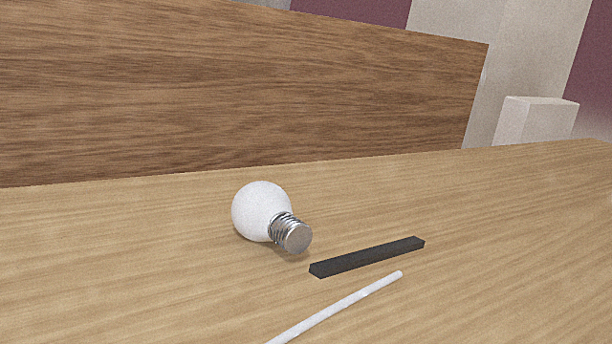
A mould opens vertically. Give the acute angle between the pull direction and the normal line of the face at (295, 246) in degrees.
90°
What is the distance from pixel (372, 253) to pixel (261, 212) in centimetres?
10.2 centimetres
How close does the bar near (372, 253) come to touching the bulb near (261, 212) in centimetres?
1.0 centimetres
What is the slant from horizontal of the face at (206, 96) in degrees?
90°
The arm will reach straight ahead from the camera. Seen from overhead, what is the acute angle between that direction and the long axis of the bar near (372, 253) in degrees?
41°
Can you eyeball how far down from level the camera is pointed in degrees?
16°
